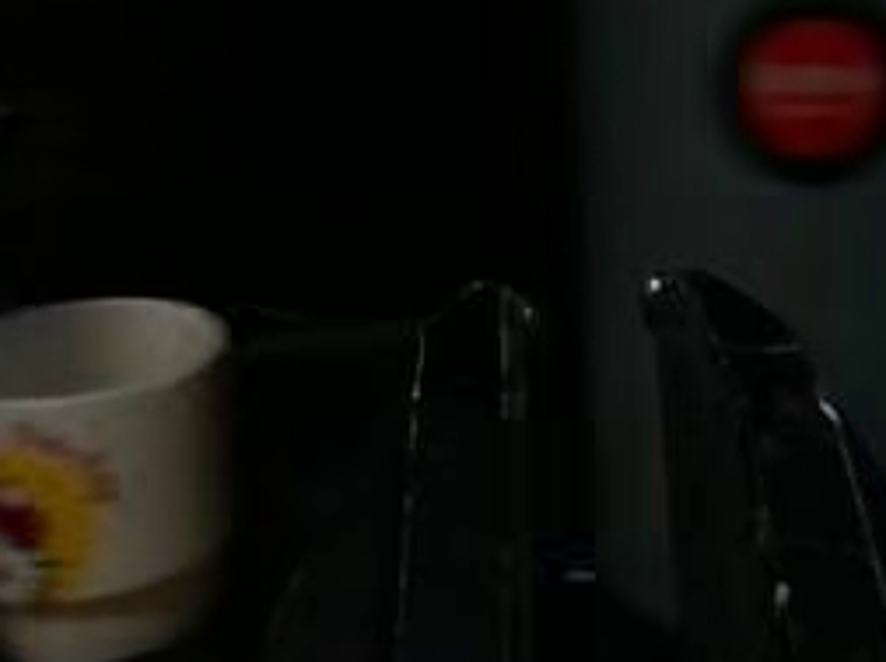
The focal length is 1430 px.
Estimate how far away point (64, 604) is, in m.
0.373
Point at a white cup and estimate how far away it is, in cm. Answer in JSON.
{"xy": [82, 411], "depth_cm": 36.1}
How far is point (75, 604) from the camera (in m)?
0.373
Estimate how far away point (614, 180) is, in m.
0.375
